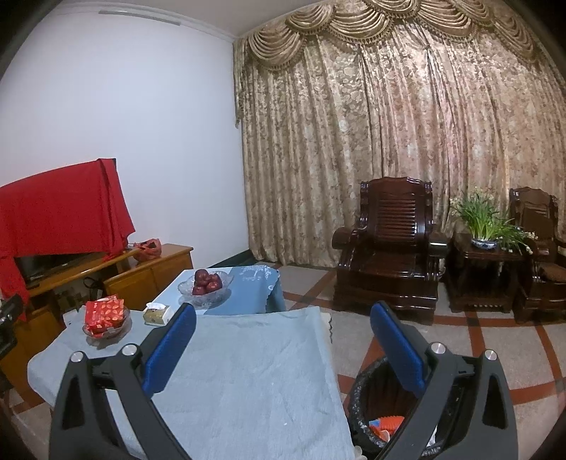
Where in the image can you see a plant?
[485, 223]

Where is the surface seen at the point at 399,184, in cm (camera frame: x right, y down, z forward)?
(108.9, -53.1, 178.0)

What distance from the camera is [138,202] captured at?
1.675 m

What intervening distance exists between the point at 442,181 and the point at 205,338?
7.312 ft

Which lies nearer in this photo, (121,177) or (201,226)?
(121,177)

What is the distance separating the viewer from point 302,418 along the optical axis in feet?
1.226

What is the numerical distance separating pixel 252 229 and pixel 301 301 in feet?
4.778

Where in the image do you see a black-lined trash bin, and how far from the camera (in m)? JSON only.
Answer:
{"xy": [375, 400], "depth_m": 0.451}

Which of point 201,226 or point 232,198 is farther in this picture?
point 232,198

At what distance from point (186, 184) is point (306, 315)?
6.527 feet

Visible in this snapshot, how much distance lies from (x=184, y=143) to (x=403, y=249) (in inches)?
97.29

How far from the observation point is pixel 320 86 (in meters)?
2.022

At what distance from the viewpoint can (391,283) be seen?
1.363m

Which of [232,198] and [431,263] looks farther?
[232,198]

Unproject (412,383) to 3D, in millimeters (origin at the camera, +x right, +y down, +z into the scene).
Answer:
(56, 61, 66)

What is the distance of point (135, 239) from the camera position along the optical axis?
1674 millimetres

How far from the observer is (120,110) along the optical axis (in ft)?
4.280

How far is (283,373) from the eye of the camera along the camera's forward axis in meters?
0.527

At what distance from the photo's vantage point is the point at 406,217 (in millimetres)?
1750
